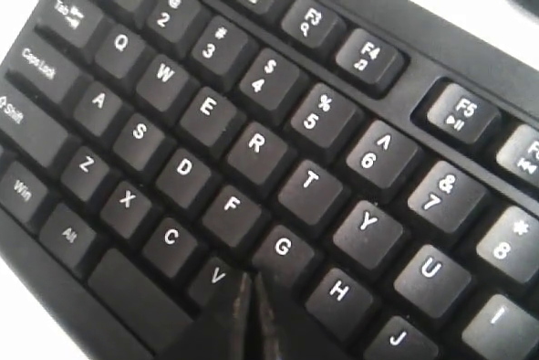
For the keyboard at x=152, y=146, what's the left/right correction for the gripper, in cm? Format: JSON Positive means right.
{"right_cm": -3.0}
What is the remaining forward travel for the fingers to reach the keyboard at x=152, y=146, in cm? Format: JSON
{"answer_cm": 3.6}
